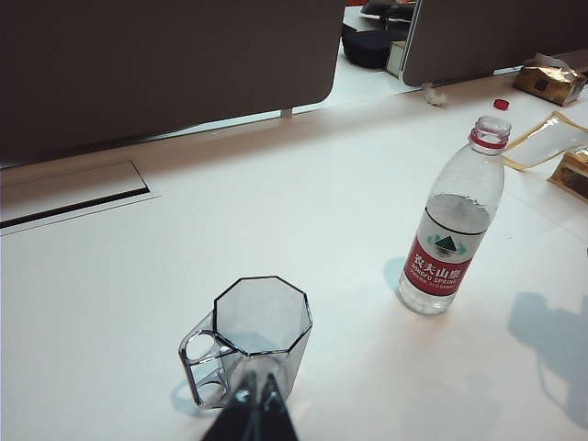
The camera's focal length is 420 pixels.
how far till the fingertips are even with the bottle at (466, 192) 10.6 inches
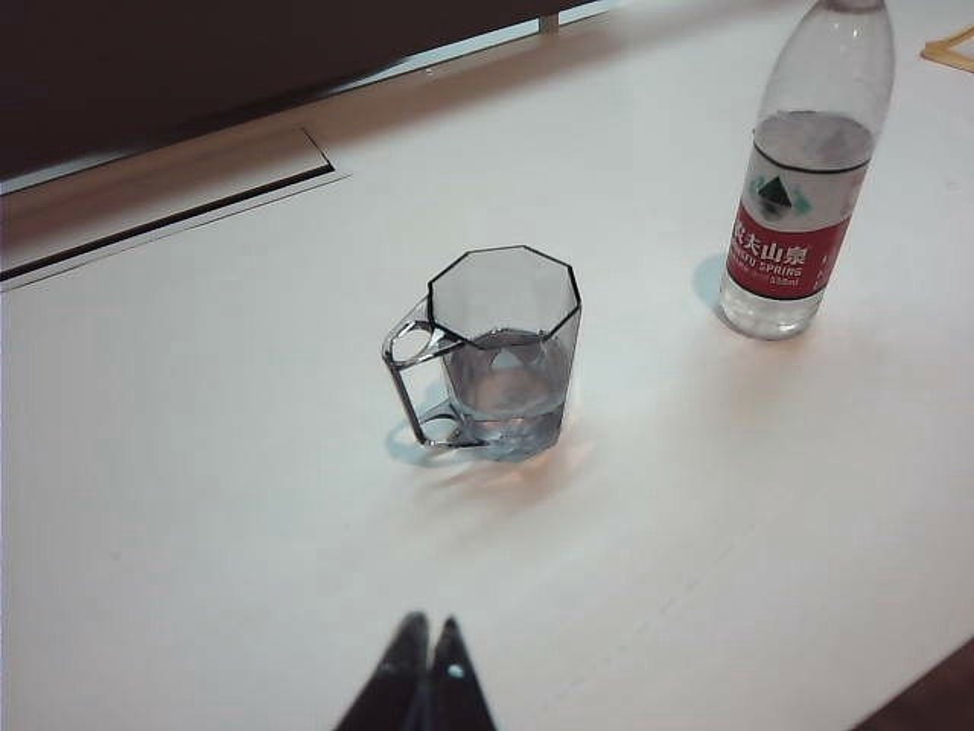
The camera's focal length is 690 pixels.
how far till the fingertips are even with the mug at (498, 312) 12.0 inches
